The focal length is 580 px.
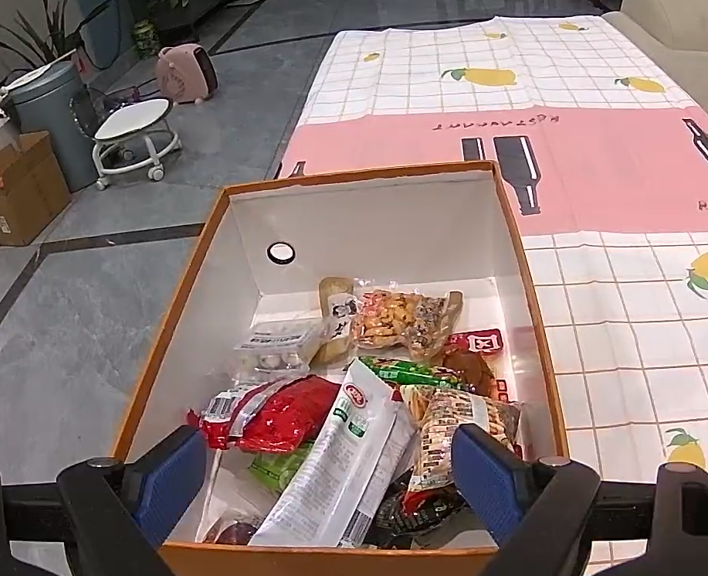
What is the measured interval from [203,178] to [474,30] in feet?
2.92

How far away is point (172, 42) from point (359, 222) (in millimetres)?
2999

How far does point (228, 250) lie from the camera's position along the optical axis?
43.8 centimetres

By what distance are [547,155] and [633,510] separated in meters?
0.60

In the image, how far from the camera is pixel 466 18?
2.58 metres

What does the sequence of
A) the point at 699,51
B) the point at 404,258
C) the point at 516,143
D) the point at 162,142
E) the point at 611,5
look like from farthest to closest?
1. the point at 611,5
2. the point at 162,142
3. the point at 699,51
4. the point at 516,143
5. the point at 404,258

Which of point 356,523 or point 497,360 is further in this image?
point 497,360

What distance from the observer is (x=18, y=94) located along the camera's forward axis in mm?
1484

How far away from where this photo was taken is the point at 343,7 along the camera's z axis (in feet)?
9.97

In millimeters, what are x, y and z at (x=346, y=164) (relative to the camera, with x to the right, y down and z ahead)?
(-9, -147, 677)

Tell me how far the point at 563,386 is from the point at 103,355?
955 millimetres

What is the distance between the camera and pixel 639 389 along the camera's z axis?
0.37 metres

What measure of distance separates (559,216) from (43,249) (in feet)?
4.66

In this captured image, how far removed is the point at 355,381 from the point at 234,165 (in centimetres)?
138.7

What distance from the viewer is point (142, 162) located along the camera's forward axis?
1.61 m

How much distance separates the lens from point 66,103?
1.54 meters

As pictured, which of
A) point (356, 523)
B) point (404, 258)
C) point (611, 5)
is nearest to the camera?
point (356, 523)

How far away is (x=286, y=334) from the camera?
0.42 metres

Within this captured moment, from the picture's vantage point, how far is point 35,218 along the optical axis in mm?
1511

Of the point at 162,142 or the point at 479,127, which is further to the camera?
the point at 162,142

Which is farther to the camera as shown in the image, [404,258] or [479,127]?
[479,127]

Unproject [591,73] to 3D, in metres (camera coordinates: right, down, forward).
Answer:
(0.376, -0.337, 0.812)

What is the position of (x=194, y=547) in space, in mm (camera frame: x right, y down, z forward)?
(-68, 112, 225)
